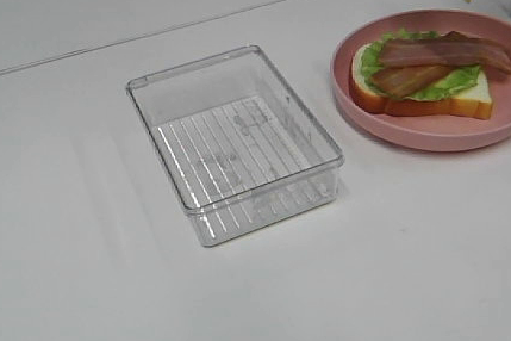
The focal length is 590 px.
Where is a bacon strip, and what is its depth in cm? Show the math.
Pixel: (456, 49)
Edge pixels: (383, 48), (509, 53)
Size in the image = √((509 − 383)² + (53 − 48)²) = 126 px
Physical size ≈ 12.5 cm
Depth = focal length × physical size ÷ size in the image = 590 × 12.5 ÷ 126 = 58.5 cm
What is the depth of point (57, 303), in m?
0.442
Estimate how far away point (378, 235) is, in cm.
47.4
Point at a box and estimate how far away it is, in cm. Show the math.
Pixel: (250, 161)
Edge pixels: (166, 171), (303, 107)
Size in the image = √((303 − 166)² + (171 − 107)²) = 151 px
Physical size ≈ 13.5 cm
Depth = focal length × physical size ÷ size in the image = 590 × 13.5 ÷ 151 = 52.7 cm
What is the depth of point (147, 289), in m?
0.448
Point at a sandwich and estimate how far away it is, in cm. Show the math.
Pixel: (406, 73)
Edge pixels: (351, 71), (486, 75)
Size in the image = √((486 − 351)² + (75 − 71)²) = 135 px
Physical size ≈ 12.9 cm
Depth = focal length × physical size ÷ size in the image = 590 × 12.9 ÷ 135 = 56.4 cm
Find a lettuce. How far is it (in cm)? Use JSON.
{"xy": [462, 79], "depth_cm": 55.4}
